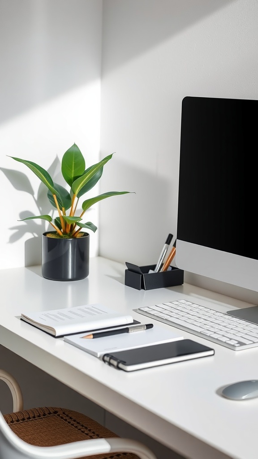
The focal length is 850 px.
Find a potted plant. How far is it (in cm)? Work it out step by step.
Position in the image: (66, 219)
Edge pixels: (62, 280), (75, 144)
Size in pixels = sqrt((75 - 62)^2 + (280 - 144)^2) = 137 px
Physical size ≈ 31.5 cm
Depth = focal length * physical size / size in pixels = 850 * 31.5 / 137 = 195.4 cm
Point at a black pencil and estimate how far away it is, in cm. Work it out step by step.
Position in the image: (119, 331)
Edge pixels: (81, 337), (152, 325)
Size in pixels = sqrt((152 - 81)^2 + (337 - 325)^2) = 72 px
Physical size ≈ 13.3 cm
Depth = focal length * physical size / size in pixels = 850 * 13.3 / 72 = 157.0 cm
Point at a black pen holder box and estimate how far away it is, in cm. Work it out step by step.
Position in the image: (151, 278)
Edge pixels: (125, 276), (183, 279)
Size in pixels = sqrt((183 - 125)^2 + (279 - 276)^2) = 58 px
Physical size ≈ 13.0 cm
Depth = focal length * physical size / size in pixels = 850 * 13.0 / 58 = 190.5 cm
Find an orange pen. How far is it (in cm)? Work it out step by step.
Position in the image: (169, 258)
Edge pixels: (161, 271), (176, 239)
Size in pixels = sqrt((176 - 161)^2 + (271 - 239)^2) = 35 px
Physical size ≈ 8.0 cm
Depth = focal length * physical size / size in pixels = 850 * 8.0 / 35 = 194.3 cm
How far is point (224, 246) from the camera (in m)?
1.716
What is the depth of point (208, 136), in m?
1.741
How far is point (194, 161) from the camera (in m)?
1.783
